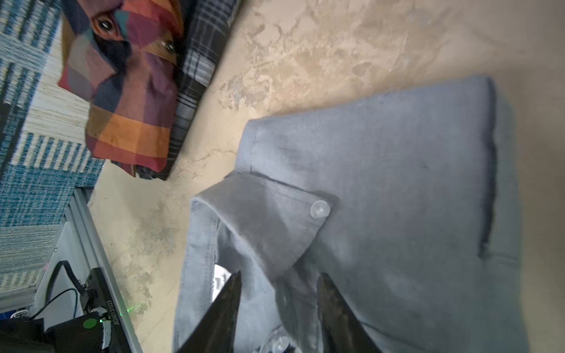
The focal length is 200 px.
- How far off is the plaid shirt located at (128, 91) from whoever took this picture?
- approx. 234mm
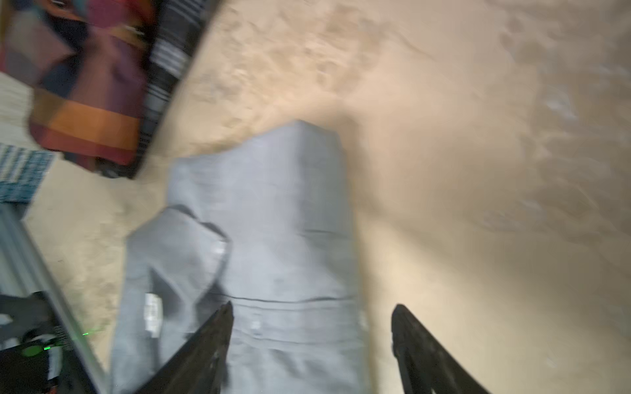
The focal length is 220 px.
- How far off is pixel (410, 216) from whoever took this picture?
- approx. 182mm
